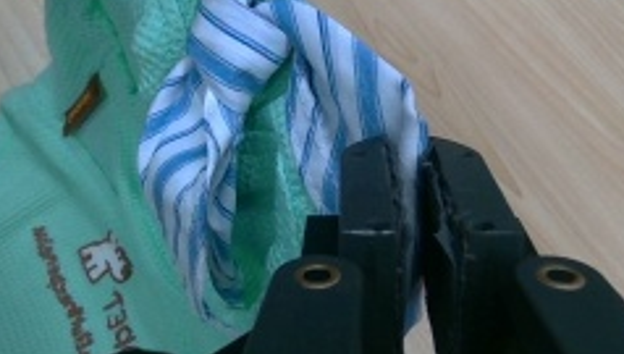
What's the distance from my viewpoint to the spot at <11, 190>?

It's roughly 10 inches from the lens.

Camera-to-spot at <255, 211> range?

Estimated at 4 inches.

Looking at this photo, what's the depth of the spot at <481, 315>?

3 inches or so.

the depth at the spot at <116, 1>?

It's roughly 5 inches from the lens.

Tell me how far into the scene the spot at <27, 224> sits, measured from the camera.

Around 9 inches.

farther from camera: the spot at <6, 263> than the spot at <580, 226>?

No

